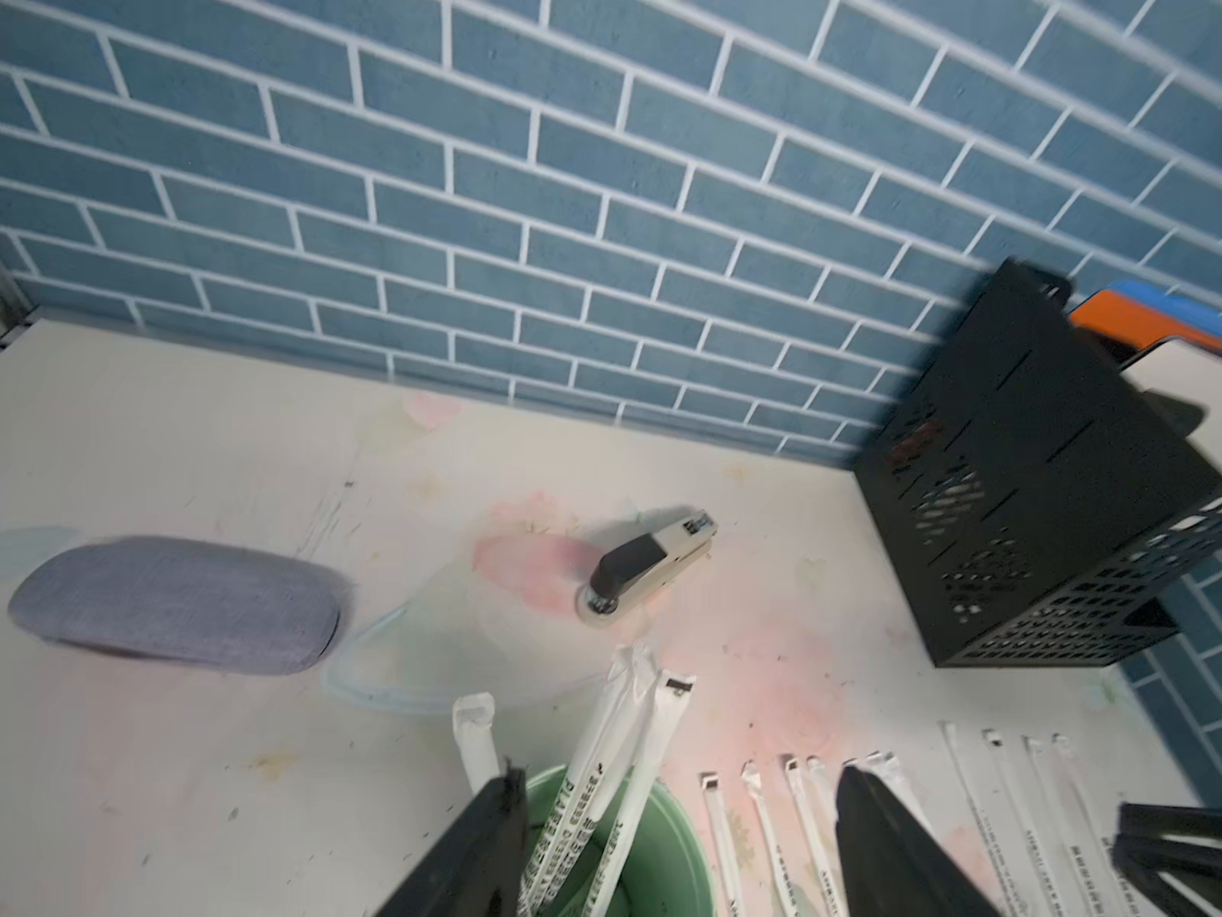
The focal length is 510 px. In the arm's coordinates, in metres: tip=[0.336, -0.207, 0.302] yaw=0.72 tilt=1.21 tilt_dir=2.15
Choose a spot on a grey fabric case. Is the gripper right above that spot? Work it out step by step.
Grey fabric case: at (220, 606)
Where the gripper would land: (539, 892)
Offset right in the picture ≈ -0.208 m
Offset up in the picture ≈ 0.136 m
Picture right, in the arm's axes = (cos(yaw), sin(yaw)) = (cos(0.72), sin(0.72)) = (0.752, 0.659)
Picture up, in the arm's axes = (-sin(yaw), cos(yaw)) = (-0.659, 0.752)
Move = offset right × picture right + offset up × picture up = -0.208 × (0.752, 0.659) + 0.136 × (-0.659, 0.752) = (-0.246, -0.035) m
Target = tip + move = (0.336, -0.207) + (-0.246, -0.035) = (0.090, -0.242) m
Length of the move = √((-0.246)² + (-0.035)²) = 0.248 m
Lined up (within 0.02 m)? 0.248 ≥ 0.02, so no
